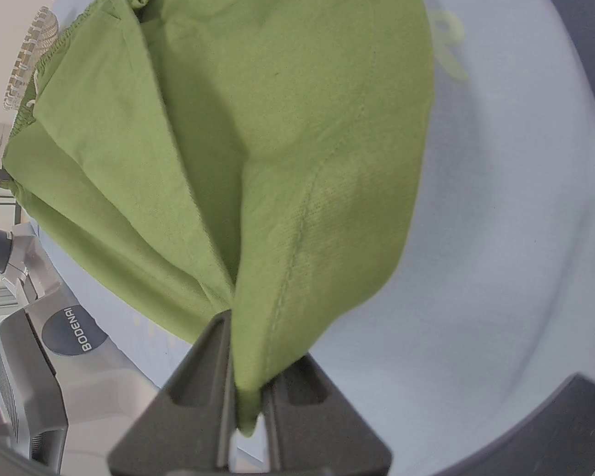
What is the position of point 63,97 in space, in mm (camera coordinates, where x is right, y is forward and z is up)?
(-197, 115, 115)

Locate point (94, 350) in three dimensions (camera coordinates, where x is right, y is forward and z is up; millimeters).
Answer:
(-183, 168, -119)

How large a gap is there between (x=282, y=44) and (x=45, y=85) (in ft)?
0.851

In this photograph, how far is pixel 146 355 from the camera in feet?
0.507

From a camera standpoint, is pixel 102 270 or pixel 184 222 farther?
pixel 102 270

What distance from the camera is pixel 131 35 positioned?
0.101 metres

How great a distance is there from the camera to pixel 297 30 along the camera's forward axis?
0.082 meters

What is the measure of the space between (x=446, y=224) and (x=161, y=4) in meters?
0.221

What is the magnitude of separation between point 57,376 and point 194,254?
20.2 cm

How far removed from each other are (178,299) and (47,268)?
31.9cm

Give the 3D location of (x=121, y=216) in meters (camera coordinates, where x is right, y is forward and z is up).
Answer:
(-0.108, 0.121, 0.010)

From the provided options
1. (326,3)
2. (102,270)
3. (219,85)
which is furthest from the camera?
(102,270)

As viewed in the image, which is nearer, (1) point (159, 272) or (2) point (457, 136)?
(2) point (457, 136)

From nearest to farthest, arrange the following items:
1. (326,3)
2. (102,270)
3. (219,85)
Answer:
1. (326,3)
2. (219,85)
3. (102,270)

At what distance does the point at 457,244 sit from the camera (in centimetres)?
8.6

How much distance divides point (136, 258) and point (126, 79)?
11.8 centimetres

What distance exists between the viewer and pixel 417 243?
9.1 cm

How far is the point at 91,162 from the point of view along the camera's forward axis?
120 mm

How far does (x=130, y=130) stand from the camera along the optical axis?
107mm

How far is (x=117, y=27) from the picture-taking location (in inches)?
4.11

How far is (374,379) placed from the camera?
10.1 centimetres

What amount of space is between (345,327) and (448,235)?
2.17 inches

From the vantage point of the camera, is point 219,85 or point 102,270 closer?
point 219,85
